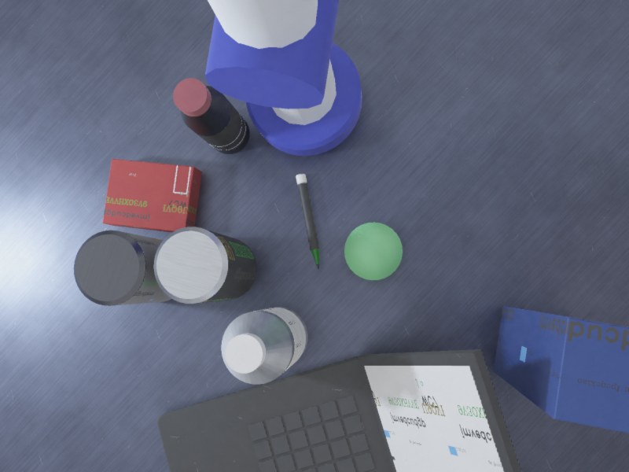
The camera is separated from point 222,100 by 53.1 cm.
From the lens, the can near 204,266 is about 49.2 cm away.
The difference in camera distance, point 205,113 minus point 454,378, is 9.4 cm.
